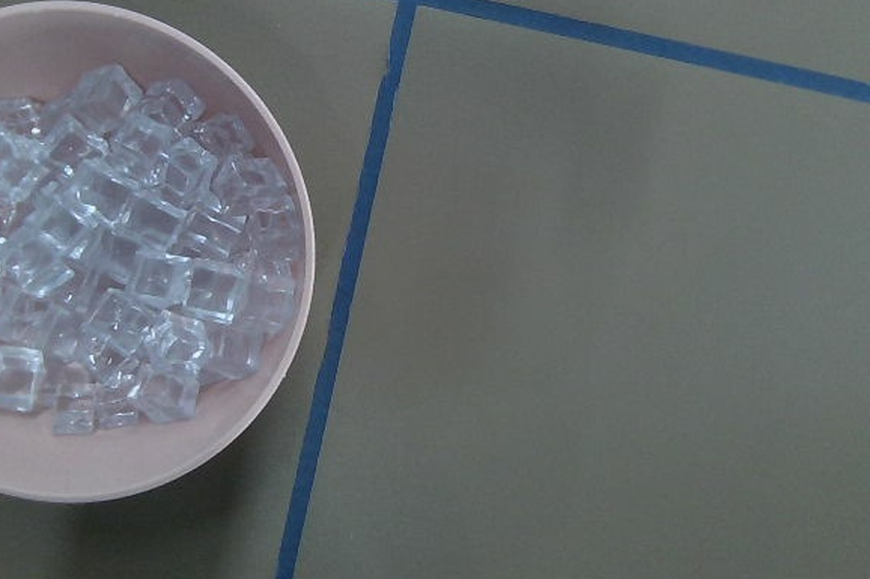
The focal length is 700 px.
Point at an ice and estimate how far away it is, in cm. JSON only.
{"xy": [15, 375], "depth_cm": 33.0}
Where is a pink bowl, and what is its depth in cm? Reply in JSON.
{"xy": [29, 48], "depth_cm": 30.0}
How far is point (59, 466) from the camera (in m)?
0.30
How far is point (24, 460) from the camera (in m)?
0.30
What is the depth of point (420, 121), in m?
0.37
